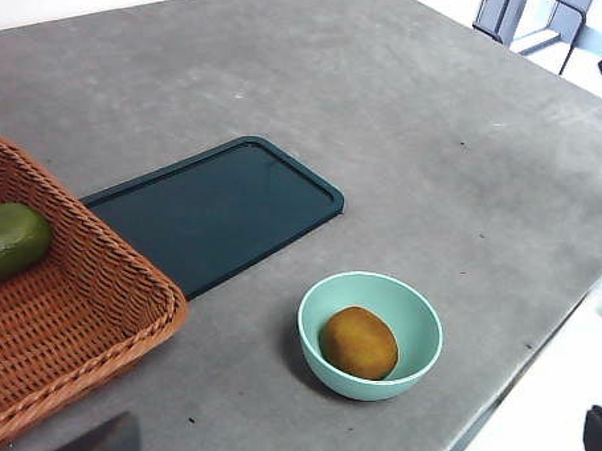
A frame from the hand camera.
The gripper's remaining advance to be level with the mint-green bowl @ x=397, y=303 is 39 centimetres.
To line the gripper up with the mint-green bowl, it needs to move 3 centimetres right.
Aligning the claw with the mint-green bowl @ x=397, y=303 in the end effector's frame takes 3 centimetres right and 14 centimetres down.
